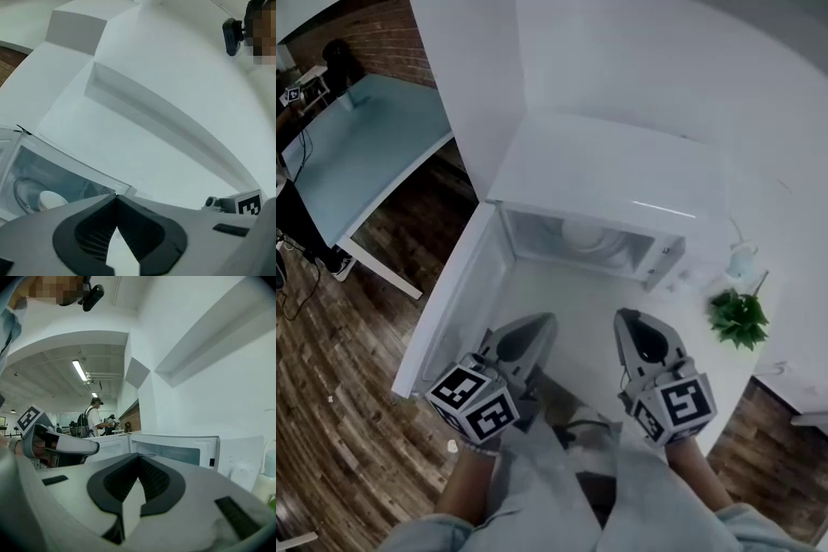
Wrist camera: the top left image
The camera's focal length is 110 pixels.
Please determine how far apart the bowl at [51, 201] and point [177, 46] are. about 119.7 cm
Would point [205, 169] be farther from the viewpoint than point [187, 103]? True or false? true
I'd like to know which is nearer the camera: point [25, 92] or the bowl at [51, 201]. the bowl at [51, 201]
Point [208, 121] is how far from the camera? about 67.1 cm
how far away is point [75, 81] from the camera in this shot about 43.4 cm
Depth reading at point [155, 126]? about 71.1 cm
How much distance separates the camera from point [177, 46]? about 74.4 cm
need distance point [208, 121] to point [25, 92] about 102.7 cm
